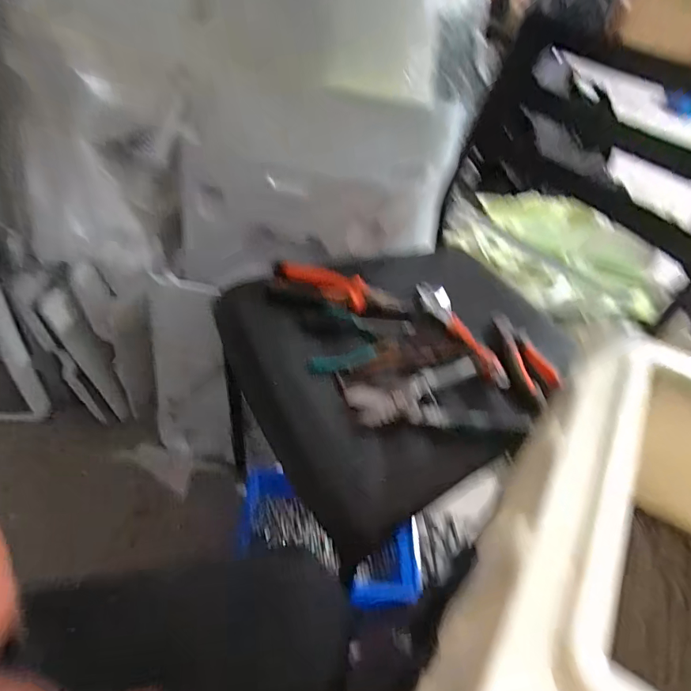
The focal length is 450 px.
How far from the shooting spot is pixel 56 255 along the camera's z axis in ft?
2.378

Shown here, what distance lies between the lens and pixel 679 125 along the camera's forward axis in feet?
6.457

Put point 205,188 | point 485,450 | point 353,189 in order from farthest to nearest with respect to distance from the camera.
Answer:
1. point 205,188
2. point 353,189
3. point 485,450

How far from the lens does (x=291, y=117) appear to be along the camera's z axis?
0.756 m

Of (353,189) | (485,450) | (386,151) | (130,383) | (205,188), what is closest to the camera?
(485,450)

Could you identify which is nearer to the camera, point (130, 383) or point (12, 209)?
point (12, 209)

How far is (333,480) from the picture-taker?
0.517m

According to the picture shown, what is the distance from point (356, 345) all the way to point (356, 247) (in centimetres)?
25.8

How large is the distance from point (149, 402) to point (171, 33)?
0.624 m

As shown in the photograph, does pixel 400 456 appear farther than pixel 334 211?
No

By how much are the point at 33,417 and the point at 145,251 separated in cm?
45.3

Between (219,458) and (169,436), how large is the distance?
110 millimetres

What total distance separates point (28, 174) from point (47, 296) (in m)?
0.209

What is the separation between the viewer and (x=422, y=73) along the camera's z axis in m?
0.893

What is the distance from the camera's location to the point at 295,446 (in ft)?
1.644

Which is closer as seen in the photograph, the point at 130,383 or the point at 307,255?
the point at 307,255

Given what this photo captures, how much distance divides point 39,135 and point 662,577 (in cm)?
91.7

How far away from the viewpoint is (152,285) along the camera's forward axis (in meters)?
0.764

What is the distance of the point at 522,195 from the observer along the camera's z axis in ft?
6.029

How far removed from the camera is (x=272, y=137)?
79.6 cm

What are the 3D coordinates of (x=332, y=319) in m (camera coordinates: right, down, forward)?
(-0.017, -0.033, 0.584)

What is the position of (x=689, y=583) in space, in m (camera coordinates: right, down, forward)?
(0.303, 0.210, 0.402)

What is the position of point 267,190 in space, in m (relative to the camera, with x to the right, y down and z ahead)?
(-0.124, -0.247, 0.723)
